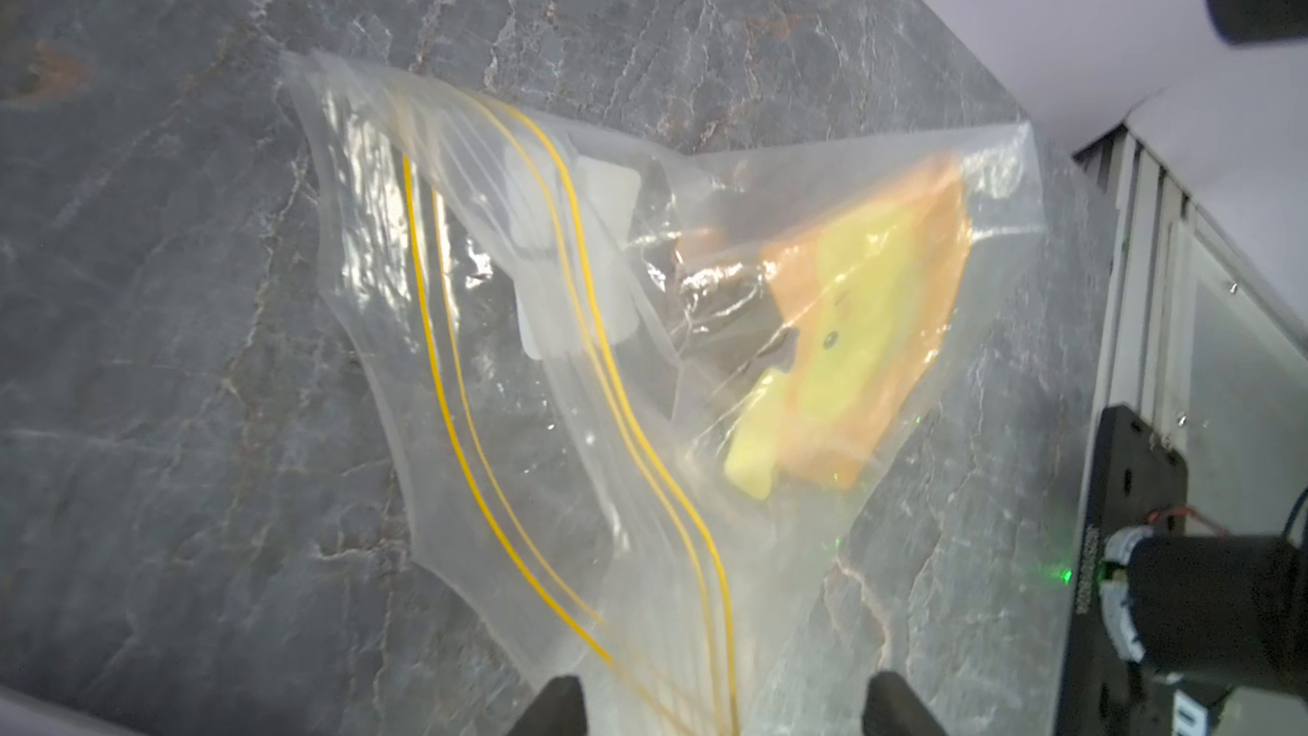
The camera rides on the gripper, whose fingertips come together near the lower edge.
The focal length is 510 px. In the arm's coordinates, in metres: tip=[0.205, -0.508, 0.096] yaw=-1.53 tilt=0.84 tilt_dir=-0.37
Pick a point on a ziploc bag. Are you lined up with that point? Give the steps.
Ziploc bag: pixel (660, 340)
Going straight down, the gripper lands at: (620, 653)
Error right in the picture: about 0.008 m
Error up in the picture: about 0.097 m
Picture right, in the arm's axes = (cos(yaw), sin(yaw)) = (cos(-1.53), sin(-1.53)) = (0.041, -0.999)
Picture up, in the arm's axes = (-sin(yaw), cos(yaw)) = (0.999, 0.041)
Move = error right * picture right + error up * picture up = 0.008 * (0.041, -0.999) + 0.097 * (0.999, 0.041) = (0.097, -0.004) m
New position = tip + move = (0.205, -0.508) + (0.097, -0.004) = (0.302, -0.512) m
Length of the move = sqrt(0.097^2 + (-0.004)^2) = 0.097 m
Lined up (within 0.02 m)? 0.097 >= 0.02, so no
